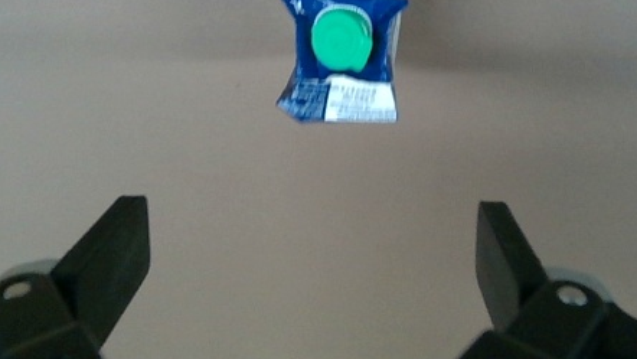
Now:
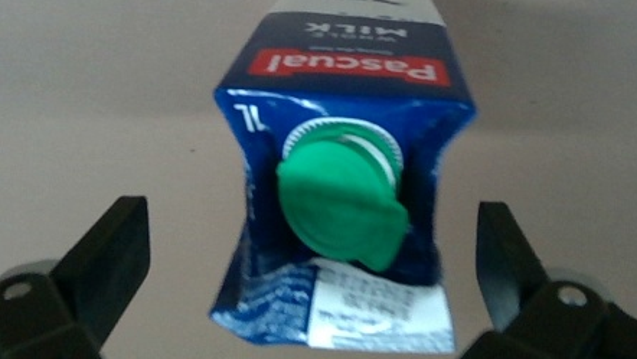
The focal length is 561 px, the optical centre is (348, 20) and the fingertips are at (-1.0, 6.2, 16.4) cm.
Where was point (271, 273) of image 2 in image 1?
[308, 81]
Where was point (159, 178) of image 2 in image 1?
[214, 105]
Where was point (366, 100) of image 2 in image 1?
out of view
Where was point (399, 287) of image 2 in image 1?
[370, 87]
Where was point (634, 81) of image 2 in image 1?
[537, 34]
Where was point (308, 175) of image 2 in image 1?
[326, 29]
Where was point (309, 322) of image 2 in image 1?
[325, 108]
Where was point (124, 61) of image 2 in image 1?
[195, 20]
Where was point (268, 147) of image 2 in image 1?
[305, 22]
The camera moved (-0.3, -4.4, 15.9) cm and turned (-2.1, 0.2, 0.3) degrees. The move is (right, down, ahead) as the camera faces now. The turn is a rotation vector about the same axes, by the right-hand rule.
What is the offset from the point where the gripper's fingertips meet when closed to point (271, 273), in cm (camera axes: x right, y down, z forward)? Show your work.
In image 1: (308, 81)
Lens distortion: small
Corrected for the turn = (308, 81) rotated by (2.1, -0.2, -0.3) degrees = (306, 60)
Shift in y = 60 - 273 = -213 px
Pixels from centre = 60 - 20 = 40 px
Depth = (focal length × move down - pixels from centre × move ahead) / shift = (561 × (-4.4) - 40 × 15.9) / (-213) = (-2468.4 - 636) / (-213) = -3104.4 / (-213) = 14.6 cm
Right of the camera = (x - centre x) × depth / focal length = (271 - 348) × 14.6 / 561 = -2.0 cm
Down from the camera = (y - centre y) × depth / focal length = (273 - 20) × 14.6 / 561 = 6.6 cm
From the fingertips = (right, down, depth) - fingertips = (-2.0, 6.6, 14.6) - (-1.0, 6.2, 16.4) = (-1.0, 0.4, -1.8) cm
Is that point where the fingertips would close? yes
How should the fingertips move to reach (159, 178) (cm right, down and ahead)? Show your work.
In image 1: (214, 105)
Lens distortion: small
Corrected for the turn = (214, 105) rotated by (2.1, -0.2, -0.3) degrees = (213, 85)
Shift in y = 85 - 178 = -93 px
Pixels from centre = 85 - 20 = 65 px
Depth = (focal length × move down - pixels from centre × move ahead) / shift = (561 × (-4.4) - 65 × 15.9) / (-93) = (-2468.4 - 1033.5) / (-93) = -3501.9 / (-93) = 37.7 cm
Right of the camera = (x - centre x) × depth / focal length = (159 - 348) × 37.7 / 561 = -12.7 cm
Down from the camera = (y - centre y) × depth / focal length = (178 - 20) × 37.7 / 561 = 10.6 cm
From the fingertips = (right, down, depth) - fingertips = (-12.7, 10.6, 37.7) - (-1.0, 6.2, 16.4) = (-11.7, 4.4, 21.3) cm
Is that point where the fingertips would close? no
